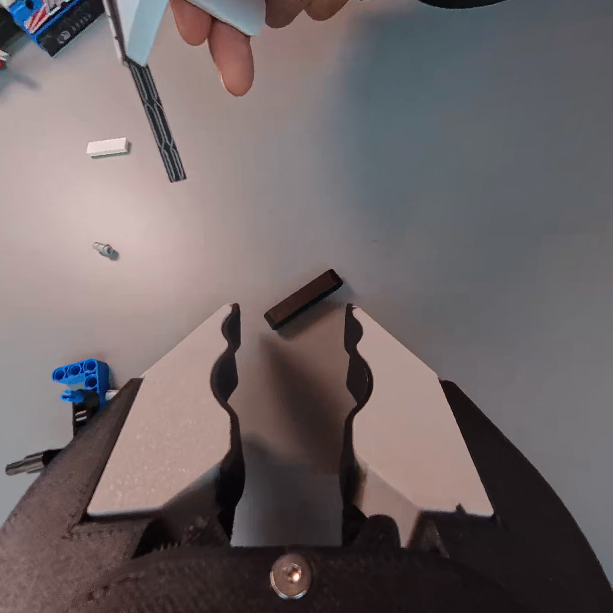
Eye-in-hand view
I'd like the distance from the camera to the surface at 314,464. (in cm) 13.8 centimetres
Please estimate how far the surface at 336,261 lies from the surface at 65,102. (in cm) 21.0 centimetres
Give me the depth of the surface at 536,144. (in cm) 18.1 centimetres
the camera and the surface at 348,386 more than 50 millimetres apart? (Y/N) Y
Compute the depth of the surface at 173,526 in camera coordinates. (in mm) 59 millimetres
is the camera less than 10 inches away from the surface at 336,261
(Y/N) Y
